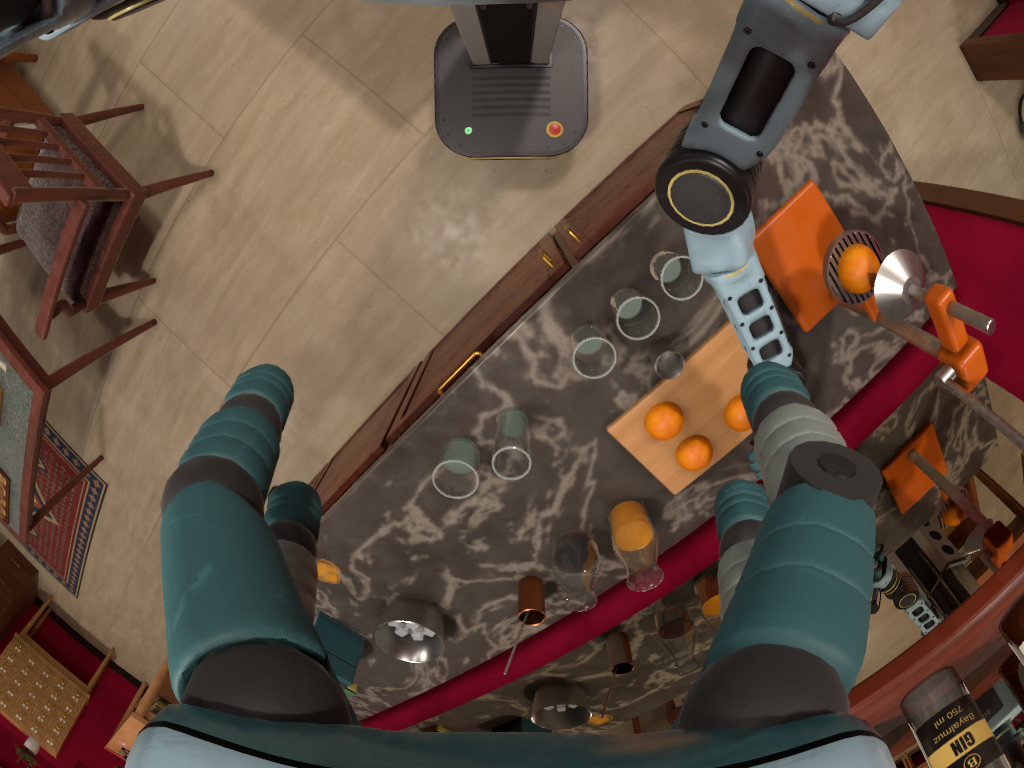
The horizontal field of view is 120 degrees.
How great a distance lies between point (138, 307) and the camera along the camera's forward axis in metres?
1.71

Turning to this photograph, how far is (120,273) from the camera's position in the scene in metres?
1.65

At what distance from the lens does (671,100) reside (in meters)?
1.41

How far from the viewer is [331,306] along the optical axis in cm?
172.2

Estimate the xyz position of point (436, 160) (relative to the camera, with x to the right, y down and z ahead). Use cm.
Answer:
(-25.2, -74.7, 151.1)

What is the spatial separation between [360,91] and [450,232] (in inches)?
23.62

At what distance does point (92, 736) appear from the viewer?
240.0 cm

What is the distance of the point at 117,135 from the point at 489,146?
1.64m

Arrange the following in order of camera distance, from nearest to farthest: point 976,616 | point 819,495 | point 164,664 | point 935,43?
point 819,495
point 976,616
point 935,43
point 164,664

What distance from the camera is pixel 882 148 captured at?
651mm

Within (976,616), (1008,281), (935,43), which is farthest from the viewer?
(935,43)

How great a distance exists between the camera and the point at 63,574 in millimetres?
2581

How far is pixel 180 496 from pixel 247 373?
2.19 inches

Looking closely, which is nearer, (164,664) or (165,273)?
(165,273)

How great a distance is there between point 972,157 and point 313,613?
106.46 inches

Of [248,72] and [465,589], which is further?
[248,72]

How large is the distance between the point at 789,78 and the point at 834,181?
571 millimetres

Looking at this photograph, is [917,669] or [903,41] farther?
[903,41]

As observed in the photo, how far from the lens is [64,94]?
1280 millimetres

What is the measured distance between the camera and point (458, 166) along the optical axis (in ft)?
4.99

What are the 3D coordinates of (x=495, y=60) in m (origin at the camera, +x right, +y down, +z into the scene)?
(-0.044, -0.871, 1.123)

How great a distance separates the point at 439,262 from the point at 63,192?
4.048ft

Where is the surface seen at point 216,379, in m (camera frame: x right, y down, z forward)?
(-1.272, -0.019, 1.851)
